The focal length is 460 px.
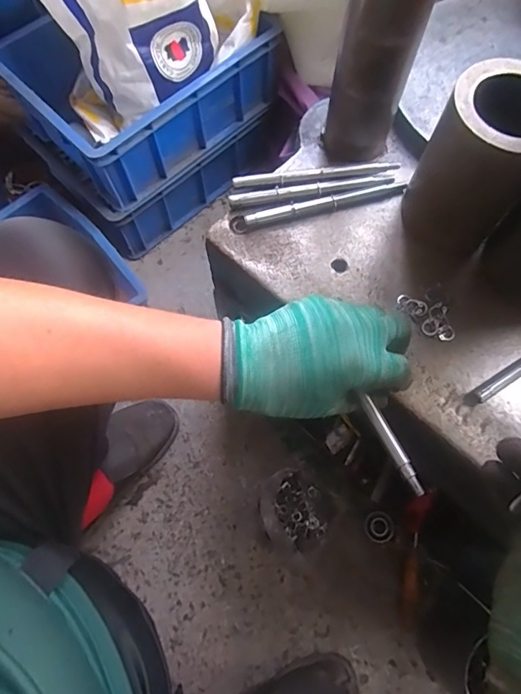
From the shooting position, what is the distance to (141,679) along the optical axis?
0.363 metres

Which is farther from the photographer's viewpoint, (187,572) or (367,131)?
(187,572)

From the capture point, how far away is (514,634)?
0.228 metres

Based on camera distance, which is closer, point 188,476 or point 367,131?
point 367,131

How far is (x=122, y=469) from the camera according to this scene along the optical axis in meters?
0.731

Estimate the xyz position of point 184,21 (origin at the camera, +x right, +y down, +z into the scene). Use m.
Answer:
(-0.114, -0.488, 0.669)

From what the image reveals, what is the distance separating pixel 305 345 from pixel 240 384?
0.055 metres

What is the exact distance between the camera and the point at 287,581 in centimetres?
73.5

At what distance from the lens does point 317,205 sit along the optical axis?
43.2cm

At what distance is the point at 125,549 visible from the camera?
2.462ft

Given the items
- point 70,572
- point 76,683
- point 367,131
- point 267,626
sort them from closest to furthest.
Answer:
point 76,683, point 70,572, point 367,131, point 267,626

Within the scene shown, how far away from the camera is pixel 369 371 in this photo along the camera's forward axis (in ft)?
1.046

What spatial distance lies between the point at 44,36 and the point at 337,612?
1.031 m

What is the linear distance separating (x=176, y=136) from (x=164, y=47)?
0.125 metres

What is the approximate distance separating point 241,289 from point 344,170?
0.160m

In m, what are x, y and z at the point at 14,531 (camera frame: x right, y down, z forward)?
(-0.209, 0.157, 0.408)

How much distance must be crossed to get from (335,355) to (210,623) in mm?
591

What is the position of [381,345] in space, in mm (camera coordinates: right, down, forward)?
(88, -2, 326)

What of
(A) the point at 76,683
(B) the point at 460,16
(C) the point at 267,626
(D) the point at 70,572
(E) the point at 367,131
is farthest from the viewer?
(C) the point at 267,626

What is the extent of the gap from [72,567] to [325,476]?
18.28 inches

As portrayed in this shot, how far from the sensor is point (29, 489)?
0.412 metres

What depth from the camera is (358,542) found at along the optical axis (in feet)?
2.438

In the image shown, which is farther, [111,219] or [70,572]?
[111,219]
